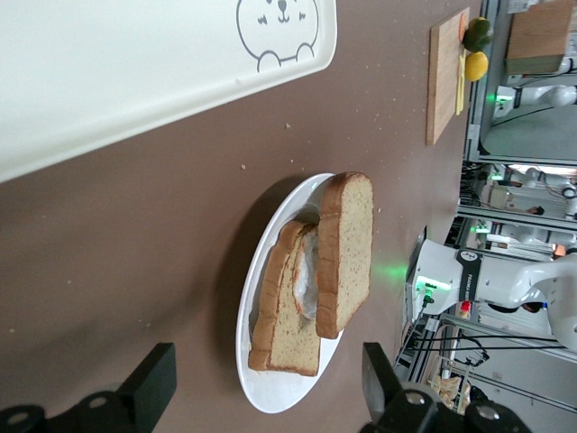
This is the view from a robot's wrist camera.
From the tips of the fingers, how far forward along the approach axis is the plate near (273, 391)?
14.6 cm.

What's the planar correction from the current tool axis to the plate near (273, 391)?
Left by 0.6 cm and down by 10.9 cm.

